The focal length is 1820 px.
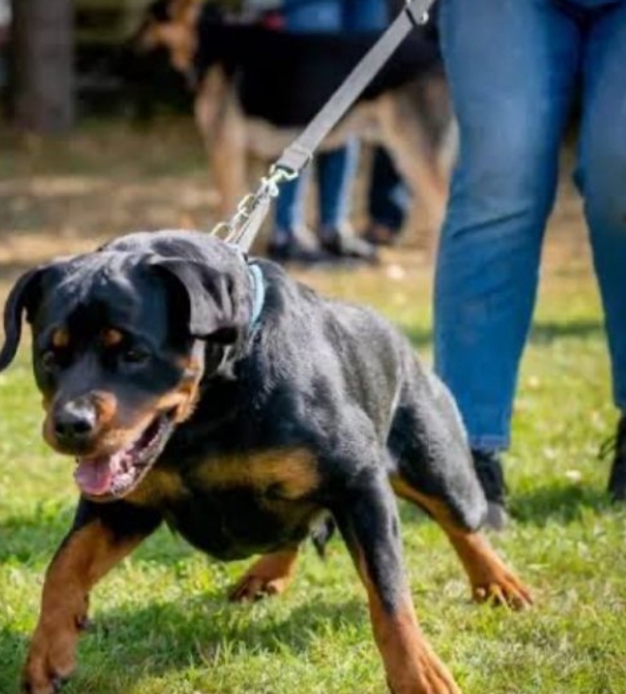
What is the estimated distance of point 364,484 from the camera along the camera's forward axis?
3.74 m

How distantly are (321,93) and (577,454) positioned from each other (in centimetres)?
602

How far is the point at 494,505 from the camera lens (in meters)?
5.27

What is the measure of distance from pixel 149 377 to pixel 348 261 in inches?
330

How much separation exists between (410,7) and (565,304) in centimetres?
576

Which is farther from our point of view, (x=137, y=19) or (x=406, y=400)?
(x=137, y=19)

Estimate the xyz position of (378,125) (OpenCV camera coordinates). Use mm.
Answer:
(425, -1426, 11777)

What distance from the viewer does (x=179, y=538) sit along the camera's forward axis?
526 centimetres

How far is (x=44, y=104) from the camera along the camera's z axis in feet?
57.1

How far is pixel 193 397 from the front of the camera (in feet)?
11.7

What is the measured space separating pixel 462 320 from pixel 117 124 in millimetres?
13531

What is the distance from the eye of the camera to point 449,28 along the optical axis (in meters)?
5.33

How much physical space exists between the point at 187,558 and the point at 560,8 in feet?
6.18

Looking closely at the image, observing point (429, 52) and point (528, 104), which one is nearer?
point (528, 104)

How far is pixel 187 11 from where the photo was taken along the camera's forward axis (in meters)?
12.6

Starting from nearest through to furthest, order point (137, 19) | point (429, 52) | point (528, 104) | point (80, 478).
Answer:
point (80, 478) < point (528, 104) < point (429, 52) < point (137, 19)

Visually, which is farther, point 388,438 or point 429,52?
point 429,52

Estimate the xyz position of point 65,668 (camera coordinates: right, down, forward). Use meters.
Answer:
(-0.50, 0.65, 3.68)

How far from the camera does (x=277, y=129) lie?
12.2 metres

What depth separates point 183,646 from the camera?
4.23 m

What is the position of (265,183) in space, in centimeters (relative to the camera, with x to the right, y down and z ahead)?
(-11, -39, 429)

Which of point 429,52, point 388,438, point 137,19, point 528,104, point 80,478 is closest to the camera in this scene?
point 80,478

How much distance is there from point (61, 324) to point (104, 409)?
0.63 ft
